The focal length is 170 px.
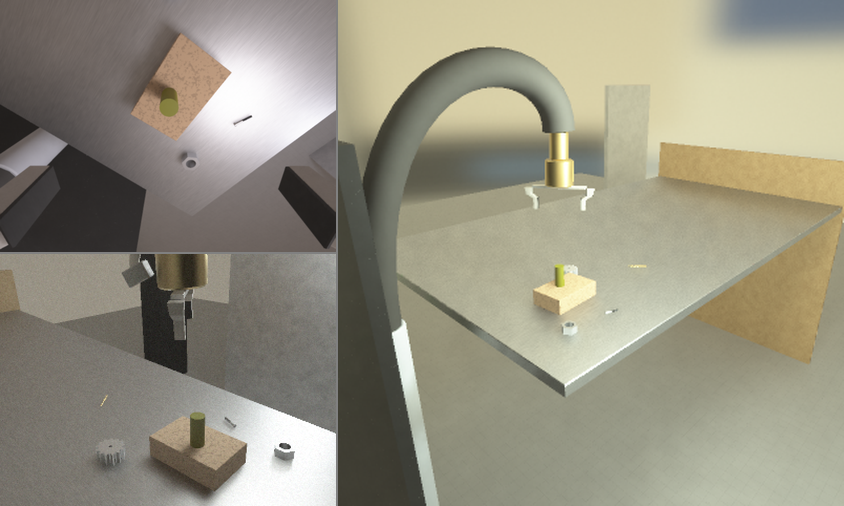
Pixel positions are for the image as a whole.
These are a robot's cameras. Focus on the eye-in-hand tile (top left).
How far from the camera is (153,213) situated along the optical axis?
176.0cm

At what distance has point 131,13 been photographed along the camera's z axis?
25.3 centimetres

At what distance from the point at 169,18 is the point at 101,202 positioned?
618 millimetres

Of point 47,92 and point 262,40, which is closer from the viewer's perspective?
point 262,40

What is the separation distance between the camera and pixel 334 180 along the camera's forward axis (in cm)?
152.8

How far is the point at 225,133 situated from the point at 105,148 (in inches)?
9.59

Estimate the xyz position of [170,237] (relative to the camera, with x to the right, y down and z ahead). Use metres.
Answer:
(0.032, 1.240, 1.934)

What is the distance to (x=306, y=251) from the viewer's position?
6.605 feet

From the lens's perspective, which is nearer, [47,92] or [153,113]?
[153,113]

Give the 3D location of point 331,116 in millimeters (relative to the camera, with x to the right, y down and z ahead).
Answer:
(1185, -70, 1260)

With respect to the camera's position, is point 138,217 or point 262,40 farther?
point 138,217

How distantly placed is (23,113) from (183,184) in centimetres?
35.3

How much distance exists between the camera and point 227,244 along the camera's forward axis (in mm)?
1978

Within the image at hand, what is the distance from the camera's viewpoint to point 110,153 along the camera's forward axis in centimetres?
36.4

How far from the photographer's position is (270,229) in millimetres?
1841

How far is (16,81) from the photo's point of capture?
0.985 ft

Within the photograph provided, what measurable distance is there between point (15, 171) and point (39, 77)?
220mm

